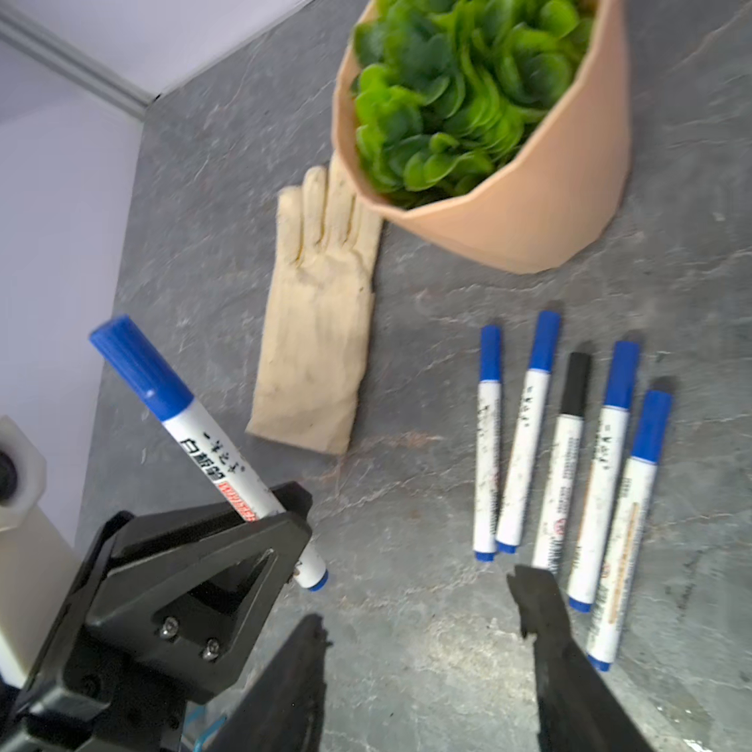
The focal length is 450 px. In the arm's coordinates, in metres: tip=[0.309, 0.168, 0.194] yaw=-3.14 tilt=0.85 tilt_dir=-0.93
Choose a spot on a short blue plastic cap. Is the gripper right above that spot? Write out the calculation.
Short blue plastic cap: at (489, 366)
Where the gripper would land: (608, 536)
Gap right in the picture ≈ -0.066 m
Gap up in the picture ≈ 0.094 m
Picture right, in the arm's axes = (cos(yaw), sin(yaw)) = (cos(-3.14), sin(-3.14)) = (-1.000, -0.002)
Picture up, in the arm's axes = (-sin(yaw), cos(yaw)) = (0.002, -1.000)
Move = gap right × picture right + gap up × picture up = -0.066 × (-1.000, -0.002) + 0.094 × (0.002, -1.000) = (0.066, -0.094) m
New position = tip + move = (0.309, 0.168) + (0.066, -0.094) = (0.375, 0.074) m
Length of the move = √(0.066² + (-0.094)²) = 0.115 m
Lined up (within 0.02 m)? 0.115 ≥ 0.02, so no
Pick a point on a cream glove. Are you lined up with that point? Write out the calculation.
Cream glove: at (316, 330)
Where the gripper would land: (608, 536)
Gap right in the picture ≈ -0.227 m
Gap up in the picture ≈ 0.143 m
Picture right, in the arm's axes = (cos(yaw), sin(yaw)) = (cos(-3.14), sin(-3.14)) = (-1.000, -0.002)
Picture up, in the arm's axes = (-sin(yaw), cos(yaw)) = (0.002, -1.000)
Move = gap right × picture right + gap up × picture up = -0.227 × (-1.000, -0.002) + 0.143 × (0.002, -1.000) = (0.227, -0.143) m
New position = tip + move = (0.309, 0.168) + (0.227, -0.143) = (0.536, 0.025) m
Length of the move = √(0.227² + (-0.143)²) = 0.268 m
Lined up (within 0.02 m)? 0.268 ≥ 0.02, so no
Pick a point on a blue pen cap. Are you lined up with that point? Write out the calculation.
Blue pen cap: at (547, 324)
Where the gripper would land: (608, 536)
Gap right in the picture ≈ -0.027 m
Gap up in the picture ≈ 0.113 m
Picture right, in the arm's axes = (cos(yaw), sin(yaw)) = (cos(-3.14), sin(-3.14)) = (-1.000, -0.002)
Picture up, in the arm's axes = (-sin(yaw), cos(yaw)) = (0.002, -1.000)
Move = gap right × picture right + gap up × picture up = -0.027 × (-1.000, -0.002) + 0.113 × (0.002, -1.000) = (0.027, -0.113) m
New position = tip + move = (0.309, 0.168) + (0.027, -0.113) = (0.336, 0.055) m
Length of the move = √(0.027² + (-0.113)²) = 0.116 m
Lined up (within 0.02 m)? 0.116 ≥ 0.02, so no
